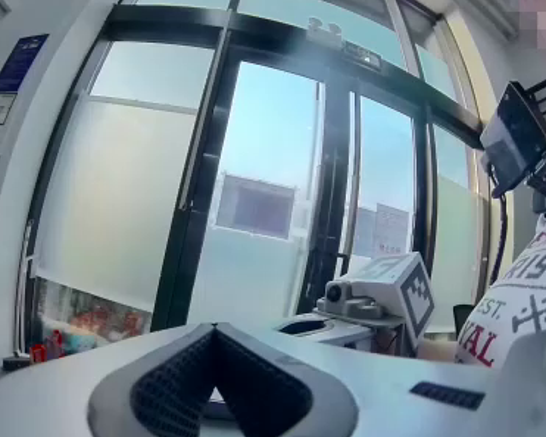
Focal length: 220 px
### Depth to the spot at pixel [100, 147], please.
Somewhere near 141 centimeters.

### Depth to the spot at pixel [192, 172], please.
Somewhere near 155 centimeters.

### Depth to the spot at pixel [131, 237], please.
Somewhere near 144 centimeters.

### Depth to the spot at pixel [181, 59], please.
Somewhere near 168 centimeters.

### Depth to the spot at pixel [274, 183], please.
Somewhere near 180 centimeters.

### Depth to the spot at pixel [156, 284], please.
Somewhere near 147 centimeters.

